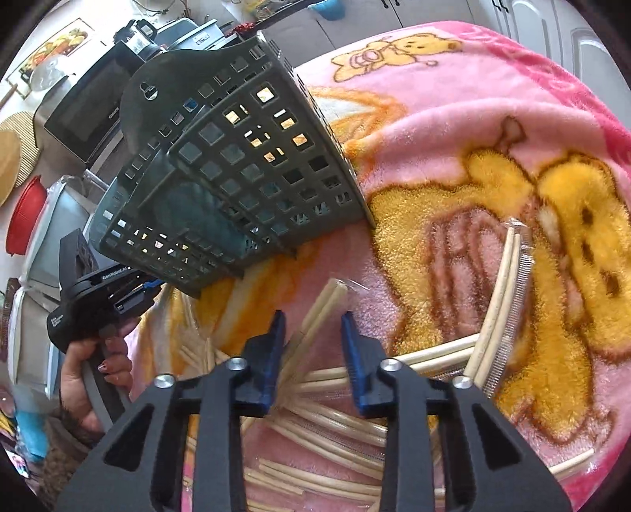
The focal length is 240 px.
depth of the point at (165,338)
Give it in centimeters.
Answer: The camera is 21.5 cm from the point at (165,338).
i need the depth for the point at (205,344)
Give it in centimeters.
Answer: The point at (205,344) sits about 17.1 cm away.
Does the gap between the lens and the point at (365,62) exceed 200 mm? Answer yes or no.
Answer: yes
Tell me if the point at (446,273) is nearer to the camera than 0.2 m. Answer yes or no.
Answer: yes
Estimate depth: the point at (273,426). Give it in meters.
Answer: 0.119 m, roughly.
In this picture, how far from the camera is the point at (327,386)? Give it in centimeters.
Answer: It's about 11.8 cm away.
